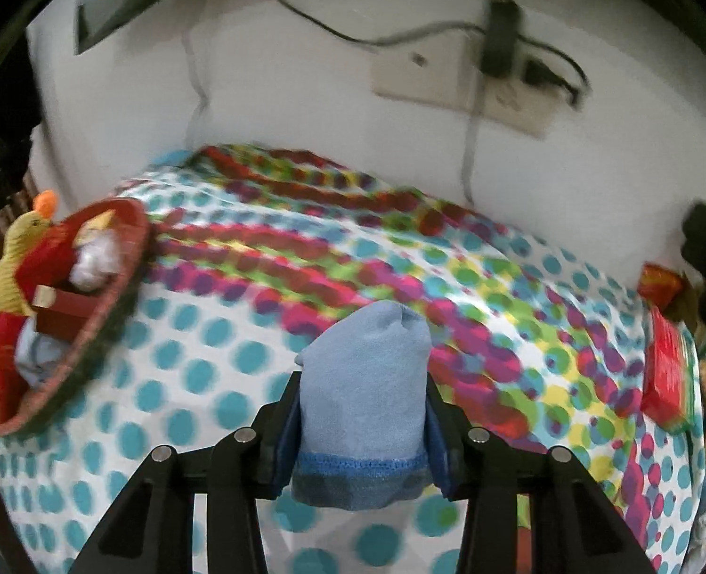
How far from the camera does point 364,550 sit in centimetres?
9.6

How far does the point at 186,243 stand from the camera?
25.3 centimetres

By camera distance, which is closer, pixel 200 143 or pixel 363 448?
pixel 363 448

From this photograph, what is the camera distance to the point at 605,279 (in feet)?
0.778

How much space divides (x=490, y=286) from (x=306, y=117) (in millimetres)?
265

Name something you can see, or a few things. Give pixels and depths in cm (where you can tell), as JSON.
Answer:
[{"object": "red carton", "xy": [668, 368]}, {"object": "blue sock", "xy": [364, 396], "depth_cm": 8.6}]

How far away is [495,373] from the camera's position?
0.167 m

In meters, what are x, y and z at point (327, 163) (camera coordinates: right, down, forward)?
(-0.031, -0.146, 0.320)

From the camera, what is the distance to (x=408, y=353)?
0.302 feet

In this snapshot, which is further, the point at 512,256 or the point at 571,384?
the point at 512,256

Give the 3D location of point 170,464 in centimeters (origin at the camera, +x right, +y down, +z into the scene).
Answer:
(-5.1, 4.7, 5.6)

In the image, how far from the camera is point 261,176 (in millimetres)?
350

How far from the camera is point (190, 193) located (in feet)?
0.992

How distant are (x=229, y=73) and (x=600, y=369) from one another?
1.657ft

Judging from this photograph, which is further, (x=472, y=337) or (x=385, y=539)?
(x=472, y=337)

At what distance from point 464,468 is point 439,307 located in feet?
0.495

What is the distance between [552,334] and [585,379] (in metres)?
0.046

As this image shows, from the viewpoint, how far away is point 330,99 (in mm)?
264
